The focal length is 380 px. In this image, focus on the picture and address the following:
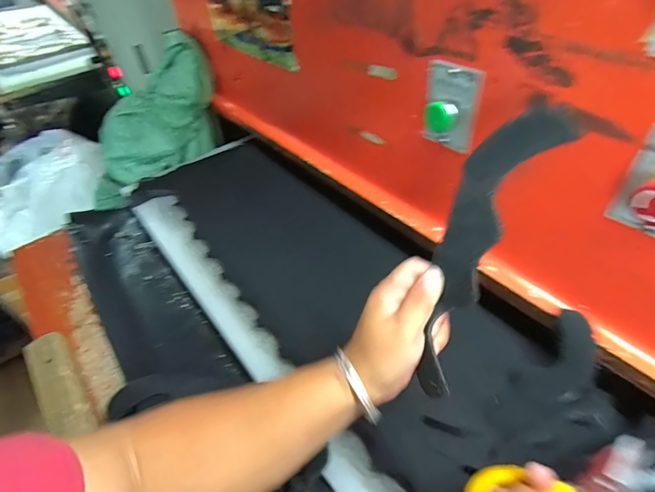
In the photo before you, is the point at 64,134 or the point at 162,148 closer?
the point at 162,148

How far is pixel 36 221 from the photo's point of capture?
1262 millimetres

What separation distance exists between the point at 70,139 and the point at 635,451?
1.760 meters

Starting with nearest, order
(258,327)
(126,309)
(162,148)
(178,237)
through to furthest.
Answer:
(258,327) < (126,309) < (178,237) < (162,148)

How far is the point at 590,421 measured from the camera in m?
0.401

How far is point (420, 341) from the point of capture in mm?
301

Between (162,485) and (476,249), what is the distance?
0.284 m

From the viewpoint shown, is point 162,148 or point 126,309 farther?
point 162,148

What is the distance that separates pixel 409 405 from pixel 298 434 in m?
0.188

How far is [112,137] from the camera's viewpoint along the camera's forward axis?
2.618ft

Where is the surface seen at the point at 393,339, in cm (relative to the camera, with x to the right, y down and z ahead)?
(5.2, 7.3, 29.7)

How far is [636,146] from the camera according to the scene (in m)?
0.305

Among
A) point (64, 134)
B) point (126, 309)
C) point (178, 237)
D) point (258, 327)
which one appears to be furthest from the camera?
point (64, 134)

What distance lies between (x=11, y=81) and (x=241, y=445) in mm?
1642

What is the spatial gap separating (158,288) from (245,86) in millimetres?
452

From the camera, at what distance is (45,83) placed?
137.5 cm

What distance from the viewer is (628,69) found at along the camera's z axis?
282mm

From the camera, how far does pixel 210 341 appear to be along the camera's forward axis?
57.7cm

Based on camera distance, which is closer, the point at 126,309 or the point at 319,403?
the point at 319,403

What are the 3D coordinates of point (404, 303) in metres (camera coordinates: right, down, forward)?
(0.063, 0.048, 0.312)

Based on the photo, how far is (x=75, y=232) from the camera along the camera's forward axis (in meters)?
0.707

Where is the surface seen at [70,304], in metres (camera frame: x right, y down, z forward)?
(-0.413, 0.095, 0.608)

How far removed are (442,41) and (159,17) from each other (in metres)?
1.176
